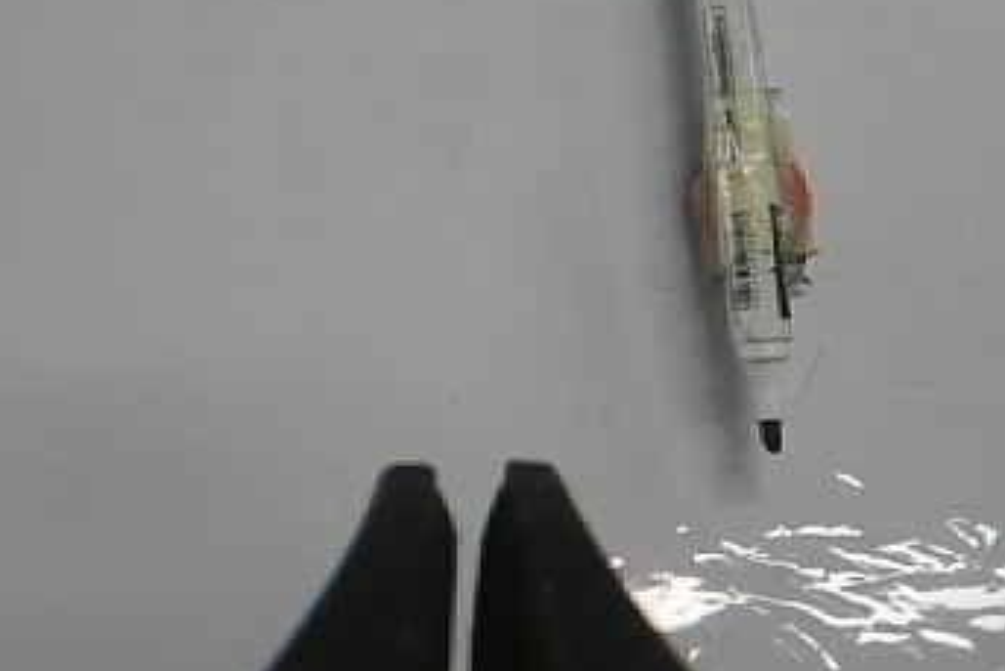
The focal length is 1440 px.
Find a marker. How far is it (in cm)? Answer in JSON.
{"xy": [748, 188], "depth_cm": 35.2}
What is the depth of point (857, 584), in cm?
35.4
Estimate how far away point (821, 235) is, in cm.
37.5
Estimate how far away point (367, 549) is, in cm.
9.5
